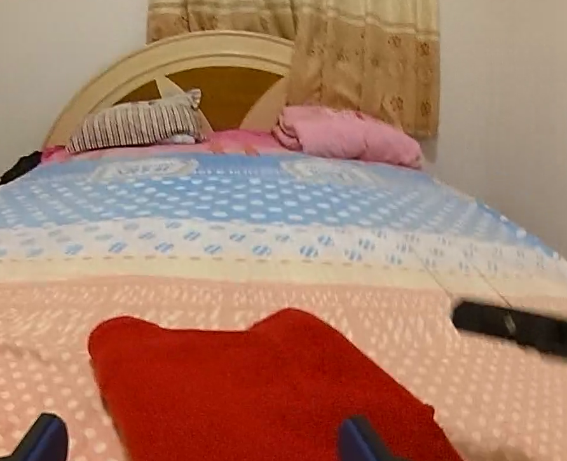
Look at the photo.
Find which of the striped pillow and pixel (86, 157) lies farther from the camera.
the striped pillow
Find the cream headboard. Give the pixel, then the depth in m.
(172, 71), 1.76 metres
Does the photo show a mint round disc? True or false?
false
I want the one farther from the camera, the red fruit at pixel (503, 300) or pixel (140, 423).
The camera can't see the red fruit from here.
